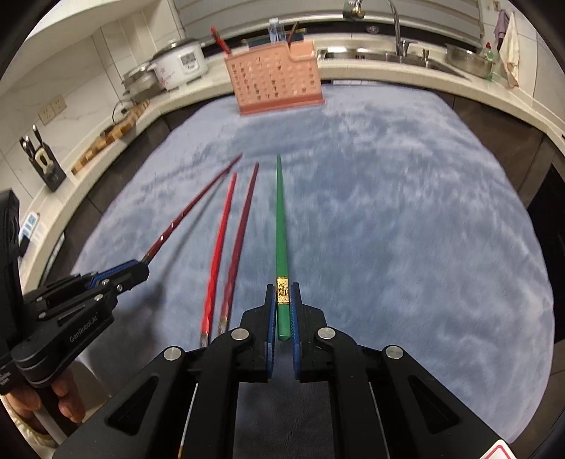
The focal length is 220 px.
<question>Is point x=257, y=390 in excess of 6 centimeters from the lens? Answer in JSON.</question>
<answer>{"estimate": true}</answer>
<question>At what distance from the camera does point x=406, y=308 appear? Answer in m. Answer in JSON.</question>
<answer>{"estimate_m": 0.138}</answer>
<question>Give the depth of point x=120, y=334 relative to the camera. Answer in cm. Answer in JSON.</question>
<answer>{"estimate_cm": 17.0}</answer>
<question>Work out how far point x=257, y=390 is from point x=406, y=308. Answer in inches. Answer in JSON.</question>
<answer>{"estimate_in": 4.9}</answer>
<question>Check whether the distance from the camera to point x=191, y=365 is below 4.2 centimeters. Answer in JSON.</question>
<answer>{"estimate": false}</answer>
